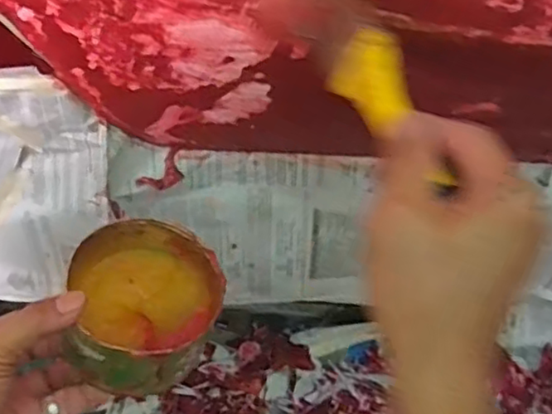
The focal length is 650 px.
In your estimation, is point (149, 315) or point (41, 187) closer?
point (149, 315)

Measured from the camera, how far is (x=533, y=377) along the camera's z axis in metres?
0.83

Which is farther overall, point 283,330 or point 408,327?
point 283,330

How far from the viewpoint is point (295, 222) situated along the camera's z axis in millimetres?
616

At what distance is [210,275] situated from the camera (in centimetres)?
44.4

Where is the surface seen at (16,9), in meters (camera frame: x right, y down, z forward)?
(-0.155, -0.118, 0.376)

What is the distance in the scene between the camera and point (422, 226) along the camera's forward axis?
0.28m

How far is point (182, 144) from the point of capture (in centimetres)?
53.3

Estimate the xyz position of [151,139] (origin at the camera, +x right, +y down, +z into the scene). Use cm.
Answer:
(-10.1, -5.5, 52.3)

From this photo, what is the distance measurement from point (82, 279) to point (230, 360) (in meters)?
0.40

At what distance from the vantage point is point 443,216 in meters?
0.28

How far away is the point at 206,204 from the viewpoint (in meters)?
0.59

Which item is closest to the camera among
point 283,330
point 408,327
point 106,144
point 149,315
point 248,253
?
point 408,327

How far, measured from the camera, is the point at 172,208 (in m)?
0.58

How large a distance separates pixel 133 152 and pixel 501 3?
298 millimetres

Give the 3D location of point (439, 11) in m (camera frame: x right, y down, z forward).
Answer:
(0.100, -0.119, 0.398)

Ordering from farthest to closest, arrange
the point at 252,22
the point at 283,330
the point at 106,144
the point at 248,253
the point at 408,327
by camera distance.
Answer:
the point at 283,330 → the point at 248,253 → the point at 106,144 → the point at 252,22 → the point at 408,327

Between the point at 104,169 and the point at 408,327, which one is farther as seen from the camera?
the point at 104,169

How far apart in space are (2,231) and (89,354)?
237mm

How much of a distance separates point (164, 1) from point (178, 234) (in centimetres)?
15.8

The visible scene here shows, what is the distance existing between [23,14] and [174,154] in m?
0.19

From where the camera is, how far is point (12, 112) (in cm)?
46.0

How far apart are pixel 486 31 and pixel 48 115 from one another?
0.31m
